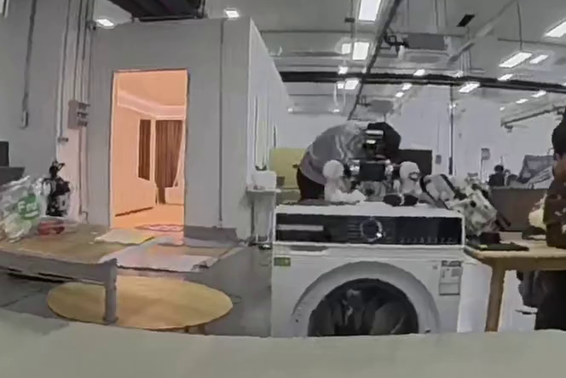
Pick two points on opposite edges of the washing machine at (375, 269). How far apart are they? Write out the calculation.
Actual span ≈ 57.9 cm
Endpoints: (272, 269), (462, 269)
Span in pixels = 462 − 272 = 190 px
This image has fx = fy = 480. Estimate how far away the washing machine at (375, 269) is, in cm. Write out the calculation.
Depth = focal length × actual span / span in pixels = 480 × 57.9 / 190 = 146.3 cm
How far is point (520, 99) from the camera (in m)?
7.760
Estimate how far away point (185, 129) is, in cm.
647.5
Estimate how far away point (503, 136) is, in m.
7.793
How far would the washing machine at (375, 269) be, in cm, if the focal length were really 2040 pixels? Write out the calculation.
Depth = focal length × actual span / span in pixels = 2040 × 57.9 / 190 = 621.7 cm
